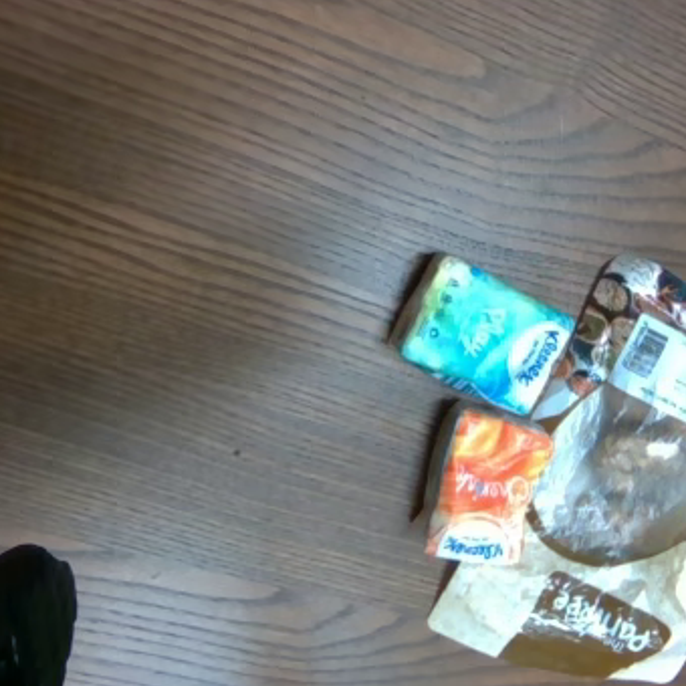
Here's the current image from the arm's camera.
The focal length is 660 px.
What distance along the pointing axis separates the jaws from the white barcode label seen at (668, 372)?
Around 21.8 centimeters to go.

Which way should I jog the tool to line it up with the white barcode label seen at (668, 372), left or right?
Easy: right.

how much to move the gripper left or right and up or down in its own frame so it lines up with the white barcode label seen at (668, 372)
Go 14.5 centimeters to the right and 7.9 centimeters down.

